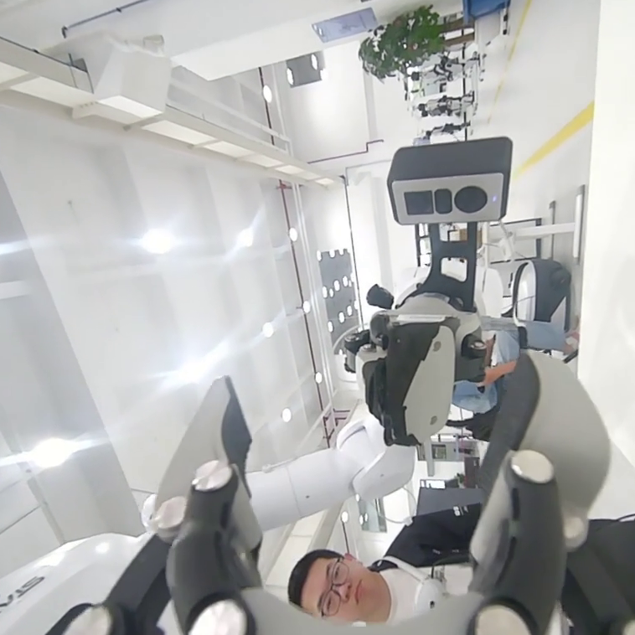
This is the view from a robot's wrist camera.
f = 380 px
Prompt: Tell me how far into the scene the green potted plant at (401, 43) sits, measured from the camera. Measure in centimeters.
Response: 430.8cm.

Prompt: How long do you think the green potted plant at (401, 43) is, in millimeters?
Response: 977mm.

